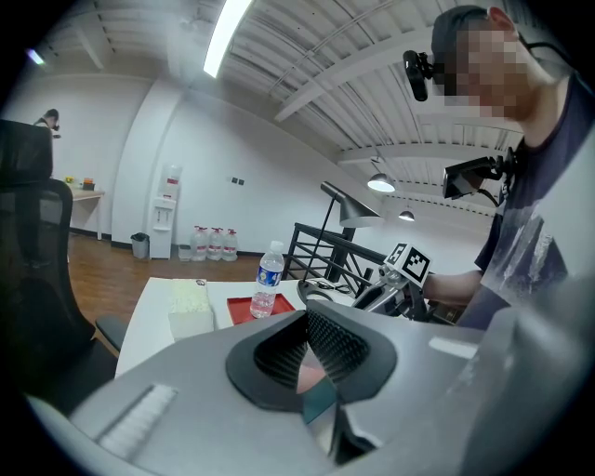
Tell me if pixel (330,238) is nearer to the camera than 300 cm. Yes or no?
yes
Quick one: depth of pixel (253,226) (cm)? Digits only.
262.5
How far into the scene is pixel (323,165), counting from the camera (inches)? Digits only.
122.6
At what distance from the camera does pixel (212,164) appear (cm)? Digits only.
191.8
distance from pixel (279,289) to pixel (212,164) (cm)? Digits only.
236.2
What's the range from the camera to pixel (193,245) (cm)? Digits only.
183.9
